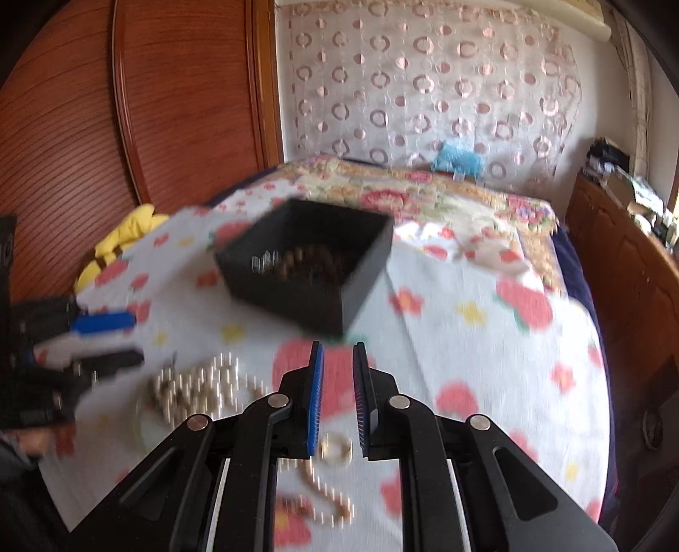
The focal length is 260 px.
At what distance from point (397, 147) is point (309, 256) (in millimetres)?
1923

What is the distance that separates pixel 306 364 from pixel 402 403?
0.432ft

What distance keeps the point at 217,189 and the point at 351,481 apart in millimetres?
1225

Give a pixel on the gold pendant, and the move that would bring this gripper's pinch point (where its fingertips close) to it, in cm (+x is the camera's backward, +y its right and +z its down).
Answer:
(335, 450), offset (-1.8, -0.3, 7.1)

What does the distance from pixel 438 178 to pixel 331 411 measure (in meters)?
1.320

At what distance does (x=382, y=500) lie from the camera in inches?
4.70

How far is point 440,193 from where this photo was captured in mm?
1094

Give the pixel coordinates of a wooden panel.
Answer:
(127, 127)

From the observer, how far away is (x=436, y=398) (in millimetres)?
170

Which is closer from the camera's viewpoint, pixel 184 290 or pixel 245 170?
pixel 184 290

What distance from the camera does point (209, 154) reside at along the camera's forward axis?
940 millimetres

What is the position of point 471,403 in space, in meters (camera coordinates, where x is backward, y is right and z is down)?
(-0.164, 0.100, 0.088)

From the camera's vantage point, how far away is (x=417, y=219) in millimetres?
921

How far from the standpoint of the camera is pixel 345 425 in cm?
16.1

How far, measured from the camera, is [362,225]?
0.889 feet

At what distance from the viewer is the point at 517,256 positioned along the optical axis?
0.590m

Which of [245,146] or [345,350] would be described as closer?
[345,350]

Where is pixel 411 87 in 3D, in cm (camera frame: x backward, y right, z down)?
(-143.3, 52.3, -143.7)

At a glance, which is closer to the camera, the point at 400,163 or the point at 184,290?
the point at 184,290
